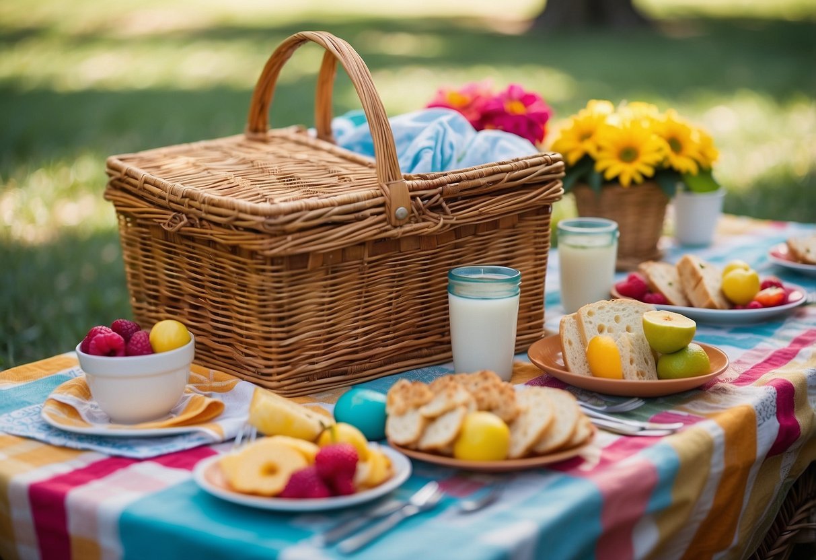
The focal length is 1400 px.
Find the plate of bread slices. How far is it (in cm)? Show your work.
Location: (485, 422)
Endpoints: (388, 415), (596, 430)
Size in the image = √((596 − 388)² + (430 − 415)²) = 209 px
Physical size ≈ 18.9 cm
Distance from the camera = focal length × physical size / size in the image = 1400 × 18.9 / 209 = 126.6 cm
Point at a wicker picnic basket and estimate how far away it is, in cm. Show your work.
Location: (321, 241)
Endpoints: (122, 237), (546, 244)
Size in the image = √((546 − 122)² + (244 − 237)²) = 424 px
Physical size ≈ 45.5 cm
Distance from the camera = focal length × physical size / size in the image = 1400 × 45.5 / 424 = 150.2 cm
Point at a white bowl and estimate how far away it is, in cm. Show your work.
Location: (138, 382)
Endpoints: (91, 388), (188, 375)
Size in the image = √((188 − 91)² + (388 − 375)²) = 98 px
Physical size ≈ 9.5 cm
Distance from the camera = focal length × physical size / size in the image = 1400 × 9.5 / 98 = 135.7 cm
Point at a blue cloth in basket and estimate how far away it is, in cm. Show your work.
Location: (432, 141)
Endpoints: (333, 130), (537, 150)
Size in the image = √((537 − 333)² + (150 − 130)²) = 205 px
Physical size ≈ 24.6 cm
Distance from the camera = focal length × physical size / size in the image = 1400 × 24.6 / 205 = 168.0 cm
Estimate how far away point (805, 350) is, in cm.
160.1
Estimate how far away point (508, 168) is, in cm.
155.3
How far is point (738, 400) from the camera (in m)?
1.433
